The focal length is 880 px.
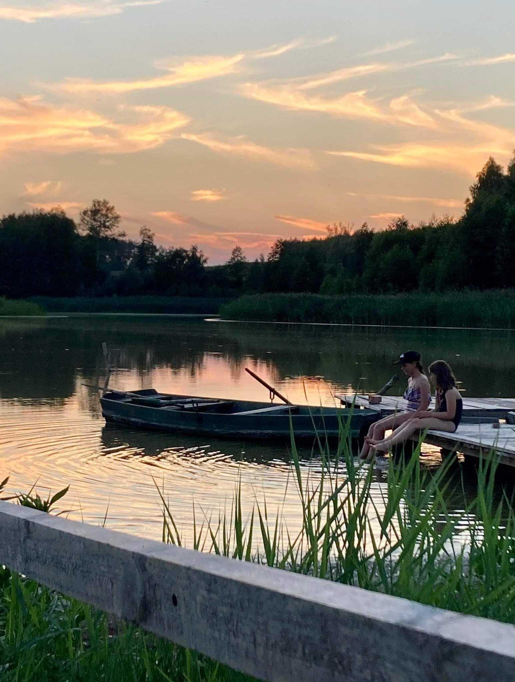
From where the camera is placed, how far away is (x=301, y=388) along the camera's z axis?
1895 centimetres

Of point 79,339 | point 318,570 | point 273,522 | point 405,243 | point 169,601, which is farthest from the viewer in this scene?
point 405,243

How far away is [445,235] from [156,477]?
58256 mm

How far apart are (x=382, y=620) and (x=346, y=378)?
821 inches

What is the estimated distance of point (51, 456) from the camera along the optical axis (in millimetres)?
11602

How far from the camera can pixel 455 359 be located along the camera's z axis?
27.6 meters

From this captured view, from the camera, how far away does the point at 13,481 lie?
9.91 m

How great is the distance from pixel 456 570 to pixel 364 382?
18335mm

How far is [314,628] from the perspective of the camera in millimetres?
1481

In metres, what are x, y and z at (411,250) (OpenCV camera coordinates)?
(13.43, -7.86, 76.56)

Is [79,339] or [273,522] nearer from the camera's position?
[273,522]

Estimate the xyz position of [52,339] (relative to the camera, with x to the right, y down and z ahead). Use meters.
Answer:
(-8.70, -0.05, 37.34)

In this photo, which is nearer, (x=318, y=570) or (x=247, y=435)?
(x=318, y=570)

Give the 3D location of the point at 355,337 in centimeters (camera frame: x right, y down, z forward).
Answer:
(434, -14, 3897)

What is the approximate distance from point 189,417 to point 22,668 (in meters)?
10.8

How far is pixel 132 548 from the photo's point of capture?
187cm

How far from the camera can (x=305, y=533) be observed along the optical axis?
339 cm

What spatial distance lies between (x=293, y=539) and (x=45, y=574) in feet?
16.8

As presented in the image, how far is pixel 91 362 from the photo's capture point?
2661 centimetres

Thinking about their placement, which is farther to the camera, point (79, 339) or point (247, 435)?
point (79, 339)

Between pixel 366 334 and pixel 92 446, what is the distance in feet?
97.1

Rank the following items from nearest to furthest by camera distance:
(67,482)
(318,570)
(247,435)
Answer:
1. (318,570)
2. (67,482)
3. (247,435)

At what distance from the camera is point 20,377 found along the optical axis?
21.3 m
